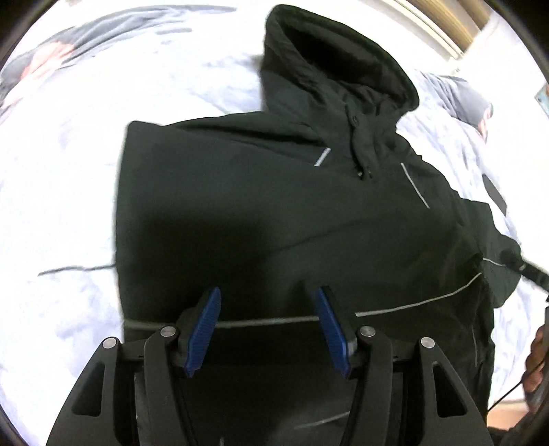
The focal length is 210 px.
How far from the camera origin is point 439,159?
1.056ft

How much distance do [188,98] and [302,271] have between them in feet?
0.759

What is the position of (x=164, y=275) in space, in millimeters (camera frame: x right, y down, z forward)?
(-70, 28, 125)

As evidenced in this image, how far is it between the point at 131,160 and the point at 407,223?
0.890 ft

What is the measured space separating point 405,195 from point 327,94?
15.2cm

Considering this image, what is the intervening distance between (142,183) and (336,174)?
16.5 centimetres

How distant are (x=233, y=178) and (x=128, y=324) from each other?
130mm

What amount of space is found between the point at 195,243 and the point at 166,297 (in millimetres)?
42

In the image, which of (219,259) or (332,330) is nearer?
(332,330)

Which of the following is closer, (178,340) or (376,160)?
(178,340)

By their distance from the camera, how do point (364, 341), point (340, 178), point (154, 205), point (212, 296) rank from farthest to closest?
point (340, 178)
point (154, 205)
point (212, 296)
point (364, 341)

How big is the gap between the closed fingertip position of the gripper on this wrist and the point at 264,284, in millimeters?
15

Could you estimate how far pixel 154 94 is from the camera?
0.193 metres

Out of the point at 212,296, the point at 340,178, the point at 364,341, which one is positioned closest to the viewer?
the point at 364,341

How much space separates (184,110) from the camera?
194mm

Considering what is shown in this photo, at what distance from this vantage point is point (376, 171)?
0.213 meters

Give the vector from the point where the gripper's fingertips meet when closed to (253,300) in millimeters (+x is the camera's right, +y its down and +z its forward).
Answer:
(-12, 11, 10)

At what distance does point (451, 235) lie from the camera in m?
0.226

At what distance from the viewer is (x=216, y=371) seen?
0.380 feet

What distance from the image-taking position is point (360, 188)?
0.194 meters

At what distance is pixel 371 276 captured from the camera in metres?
0.171

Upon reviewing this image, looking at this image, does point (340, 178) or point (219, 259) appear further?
point (340, 178)

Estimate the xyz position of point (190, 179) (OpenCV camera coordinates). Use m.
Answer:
(-0.057, -0.038, 0.139)

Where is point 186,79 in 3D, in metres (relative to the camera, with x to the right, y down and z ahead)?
(-0.117, -0.211, 0.215)

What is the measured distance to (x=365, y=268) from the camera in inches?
6.75

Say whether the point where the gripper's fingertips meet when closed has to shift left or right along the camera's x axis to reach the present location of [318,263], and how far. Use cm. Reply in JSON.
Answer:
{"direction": "right", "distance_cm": 3.6}

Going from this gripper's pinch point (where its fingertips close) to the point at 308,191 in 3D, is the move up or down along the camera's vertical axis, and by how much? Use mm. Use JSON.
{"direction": "up", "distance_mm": 69}
